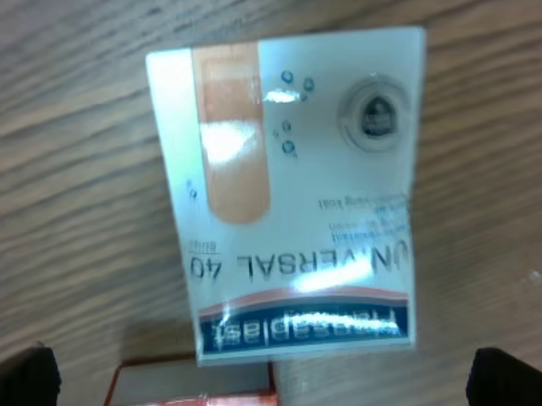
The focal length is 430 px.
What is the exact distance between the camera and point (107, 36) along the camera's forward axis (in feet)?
0.504

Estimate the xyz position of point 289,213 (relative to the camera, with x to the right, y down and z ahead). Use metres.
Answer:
(0.006, 0.003, 0.134)

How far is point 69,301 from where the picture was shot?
185mm

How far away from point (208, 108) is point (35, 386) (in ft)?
0.270

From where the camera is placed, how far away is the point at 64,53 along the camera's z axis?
0.507 ft

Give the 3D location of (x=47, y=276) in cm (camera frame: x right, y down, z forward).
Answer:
(-9.6, 3.1, 18.1)

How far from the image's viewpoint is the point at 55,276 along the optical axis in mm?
181

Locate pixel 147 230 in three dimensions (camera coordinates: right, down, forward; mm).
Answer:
(-51, 12, 177)

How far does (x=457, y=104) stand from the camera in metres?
0.168

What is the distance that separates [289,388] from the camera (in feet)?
0.673

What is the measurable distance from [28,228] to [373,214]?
0.137 m

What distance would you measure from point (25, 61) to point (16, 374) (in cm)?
11.9

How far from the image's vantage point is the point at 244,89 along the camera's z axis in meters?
0.124

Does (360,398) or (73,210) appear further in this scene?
(360,398)

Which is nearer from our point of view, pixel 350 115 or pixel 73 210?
pixel 350 115

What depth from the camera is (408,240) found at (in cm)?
14.1

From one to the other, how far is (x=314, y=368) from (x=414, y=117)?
0.129 metres

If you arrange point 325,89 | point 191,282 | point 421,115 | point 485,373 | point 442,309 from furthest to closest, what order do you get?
1. point 442,309
2. point 421,115
3. point 191,282
4. point 325,89
5. point 485,373

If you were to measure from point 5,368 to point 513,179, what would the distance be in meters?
0.184

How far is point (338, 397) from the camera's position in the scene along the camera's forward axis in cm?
20.9

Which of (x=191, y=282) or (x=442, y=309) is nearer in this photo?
(x=191, y=282)

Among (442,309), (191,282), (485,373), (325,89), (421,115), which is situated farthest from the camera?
(442,309)

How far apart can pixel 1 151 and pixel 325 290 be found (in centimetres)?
13.3
